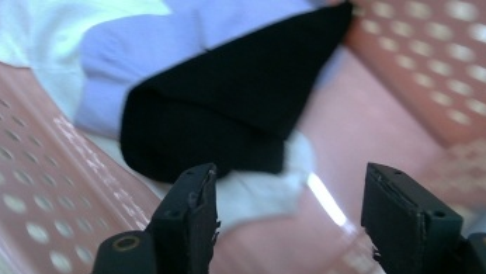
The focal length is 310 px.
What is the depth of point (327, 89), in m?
0.201
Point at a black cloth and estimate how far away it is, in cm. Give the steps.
Position in the image: (212, 111)
Edge pixels: (222, 45), (276, 172)
Size in pixels = sqrt((276 - 222)**2 + (172 - 45)**2) = 138 px
Physical size ~ 8.1 cm
Depth = focal length * physical size / size in pixels = 310 * 8.1 / 138 = 18.2 cm
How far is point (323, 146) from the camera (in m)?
0.196
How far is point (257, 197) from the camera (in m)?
0.182
